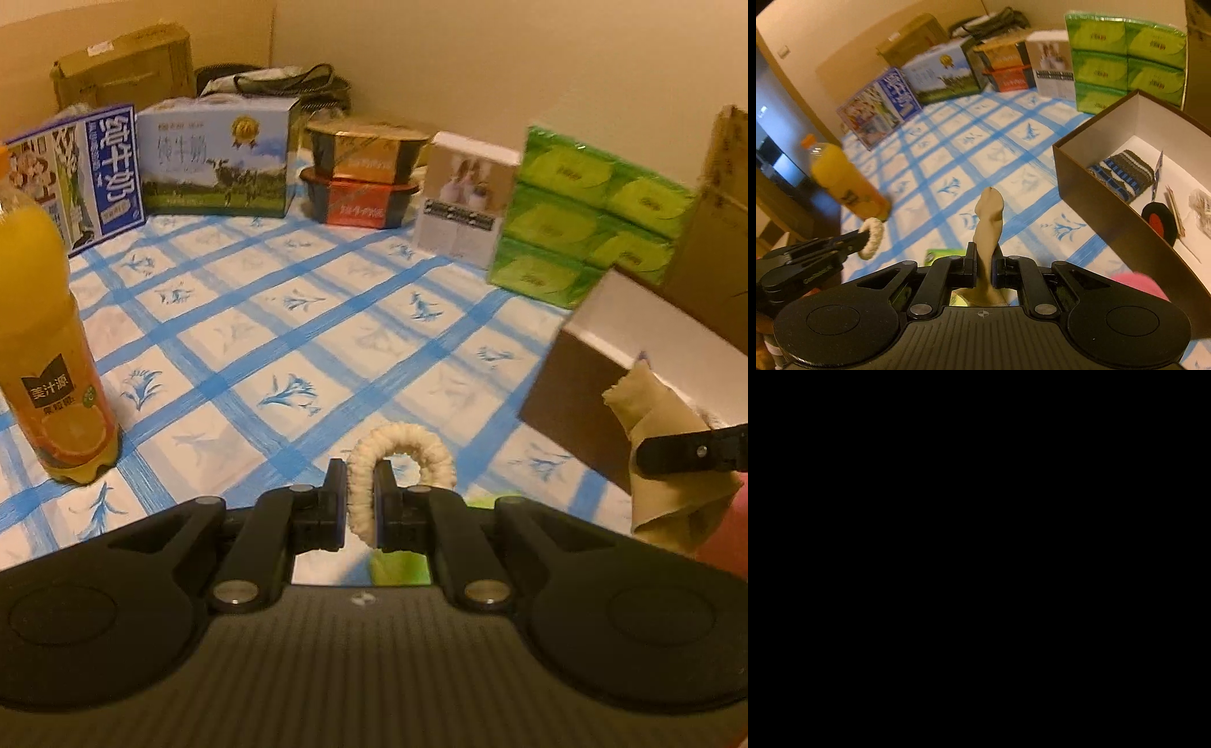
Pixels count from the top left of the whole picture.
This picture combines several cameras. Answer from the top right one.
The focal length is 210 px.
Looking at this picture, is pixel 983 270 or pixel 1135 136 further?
pixel 1135 136

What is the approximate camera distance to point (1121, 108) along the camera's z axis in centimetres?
29.6

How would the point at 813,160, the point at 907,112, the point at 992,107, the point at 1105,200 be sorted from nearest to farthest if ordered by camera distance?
1. the point at 1105,200
2. the point at 813,160
3. the point at 992,107
4. the point at 907,112

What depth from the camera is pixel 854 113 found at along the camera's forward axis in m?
0.66

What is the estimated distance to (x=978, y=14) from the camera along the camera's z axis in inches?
48.38

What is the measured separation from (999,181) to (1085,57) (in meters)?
0.34

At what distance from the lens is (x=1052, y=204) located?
357mm

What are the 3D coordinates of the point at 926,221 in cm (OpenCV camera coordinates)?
(-11.7, 5.3, 43.7)

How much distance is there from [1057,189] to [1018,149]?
0.15 metres

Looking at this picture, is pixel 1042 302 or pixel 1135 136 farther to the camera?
pixel 1135 136

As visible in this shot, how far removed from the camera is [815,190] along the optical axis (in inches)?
88.80

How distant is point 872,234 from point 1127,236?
0.30 metres

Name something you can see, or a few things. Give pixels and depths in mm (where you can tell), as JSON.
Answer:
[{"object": "brown open box", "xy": [1097, 205], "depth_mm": 249}, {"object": "beige cloth", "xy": [989, 215], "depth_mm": 138}, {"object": "green tissue pack", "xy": [941, 254]}]

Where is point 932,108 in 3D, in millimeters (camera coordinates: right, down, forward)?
(-193, -351, 781)

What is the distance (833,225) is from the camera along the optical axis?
1.59 m

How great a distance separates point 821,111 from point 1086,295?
1.82 m

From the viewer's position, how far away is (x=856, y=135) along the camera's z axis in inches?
27.89

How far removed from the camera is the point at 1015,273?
3.63 inches
